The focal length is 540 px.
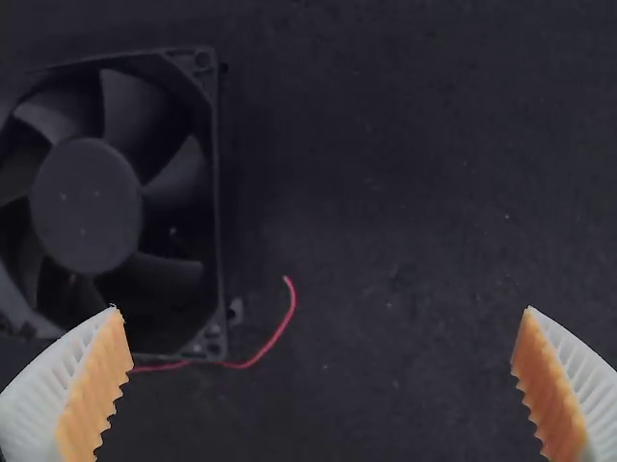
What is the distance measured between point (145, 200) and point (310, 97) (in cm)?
6.4

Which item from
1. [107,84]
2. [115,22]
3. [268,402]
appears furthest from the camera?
[268,402]

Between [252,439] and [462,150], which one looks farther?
[252,439]

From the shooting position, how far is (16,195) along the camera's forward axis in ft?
0.51

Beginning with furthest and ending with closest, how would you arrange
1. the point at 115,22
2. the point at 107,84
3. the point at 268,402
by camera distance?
the point at 268,402
the point at 115,22
the point at 107,84

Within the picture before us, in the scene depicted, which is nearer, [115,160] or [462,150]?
[115,160]

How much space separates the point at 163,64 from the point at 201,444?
0.483 ft

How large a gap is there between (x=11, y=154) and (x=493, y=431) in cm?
21.5

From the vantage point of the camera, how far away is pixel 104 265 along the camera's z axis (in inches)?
6.12

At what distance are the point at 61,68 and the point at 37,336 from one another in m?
0.09

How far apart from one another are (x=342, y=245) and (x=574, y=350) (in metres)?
0.09

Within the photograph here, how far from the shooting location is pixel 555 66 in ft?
0.55

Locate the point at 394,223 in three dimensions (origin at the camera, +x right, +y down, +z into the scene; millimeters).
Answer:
(27, -6, 179)

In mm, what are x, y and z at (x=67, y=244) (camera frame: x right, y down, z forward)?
(-81, 1, 155)

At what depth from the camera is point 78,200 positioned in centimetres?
15.3

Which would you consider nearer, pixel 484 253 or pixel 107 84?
pixel 107 84

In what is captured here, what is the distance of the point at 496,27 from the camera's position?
0.17 meters

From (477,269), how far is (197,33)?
130 millimetres

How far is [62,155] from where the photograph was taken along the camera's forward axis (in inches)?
5.91

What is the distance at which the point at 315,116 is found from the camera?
17.3 centimetres

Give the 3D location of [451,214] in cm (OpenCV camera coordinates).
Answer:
(4.7, -1.0, 17.8)

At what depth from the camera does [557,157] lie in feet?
0.57

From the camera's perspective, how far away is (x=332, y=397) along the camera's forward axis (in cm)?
19.2
